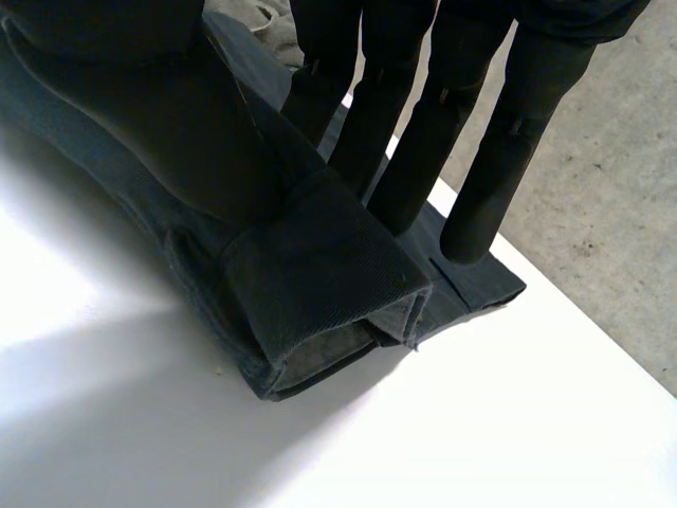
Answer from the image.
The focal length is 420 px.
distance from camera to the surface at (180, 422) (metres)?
roughly 0.142 m
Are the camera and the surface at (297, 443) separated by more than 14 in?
no
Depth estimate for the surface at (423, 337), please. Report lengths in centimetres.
roughly 25.8 cm
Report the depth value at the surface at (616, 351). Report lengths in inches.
roughly 22.1 in
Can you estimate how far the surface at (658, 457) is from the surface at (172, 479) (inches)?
roughly 16.8 in
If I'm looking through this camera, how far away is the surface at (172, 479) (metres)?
roughly 0.129 m
